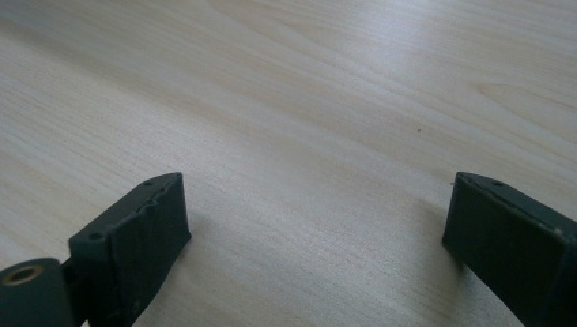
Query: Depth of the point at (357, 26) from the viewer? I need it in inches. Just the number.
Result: 6.0
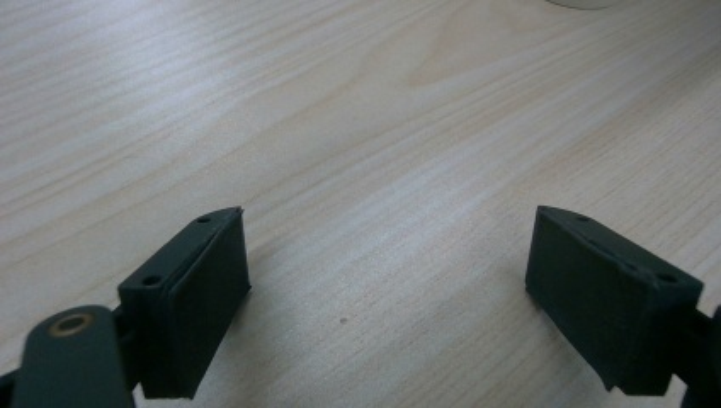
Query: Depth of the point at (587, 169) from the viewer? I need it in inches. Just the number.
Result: 5.0
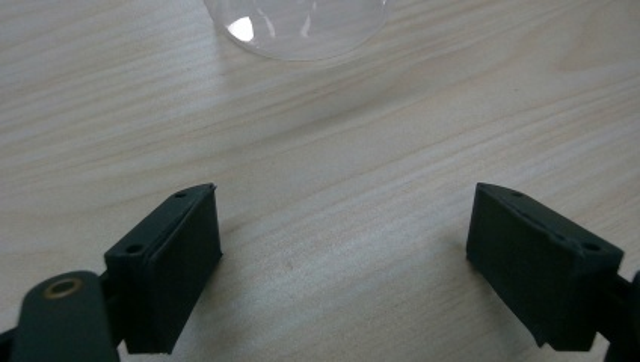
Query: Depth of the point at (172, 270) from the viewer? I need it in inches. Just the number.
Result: 2.6
